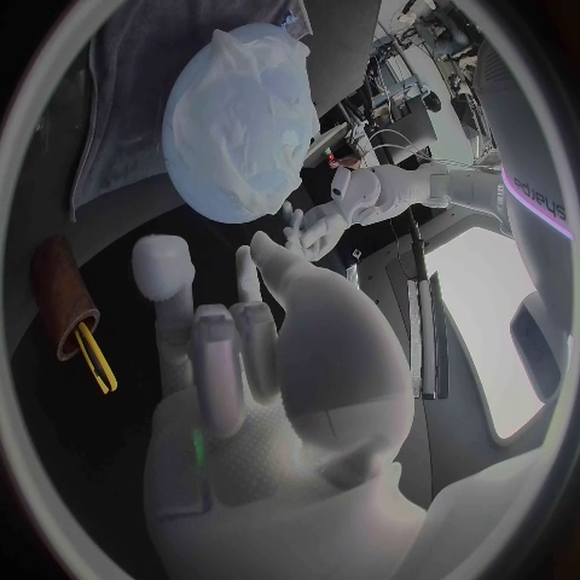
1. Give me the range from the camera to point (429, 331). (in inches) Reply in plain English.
The distance from the camera to point (429, 331) is 16.9 inches.
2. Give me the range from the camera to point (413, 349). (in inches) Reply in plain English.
The distance from the camera to point (413, 349) is 17.6 inches.
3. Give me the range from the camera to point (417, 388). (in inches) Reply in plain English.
The distance from the camera to point (417, 388) is 15.4 inches.
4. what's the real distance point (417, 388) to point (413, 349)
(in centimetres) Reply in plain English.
The distance from point (417, 388) to point (413, 349) is 10.8 centimetres.
